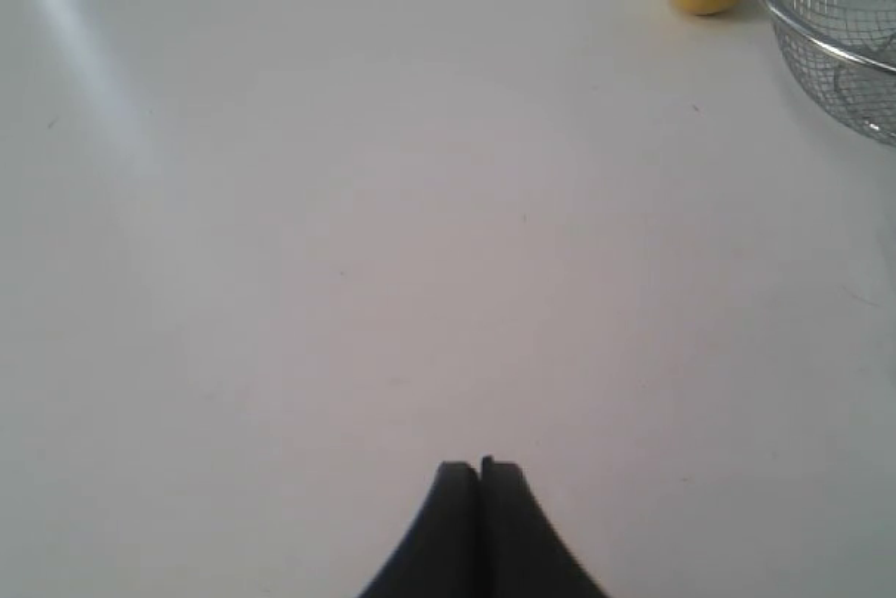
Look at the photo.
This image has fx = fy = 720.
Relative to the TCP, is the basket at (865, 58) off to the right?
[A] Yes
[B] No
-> A
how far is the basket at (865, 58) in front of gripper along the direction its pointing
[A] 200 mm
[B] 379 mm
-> A
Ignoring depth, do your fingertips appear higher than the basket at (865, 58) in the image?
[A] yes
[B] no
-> B
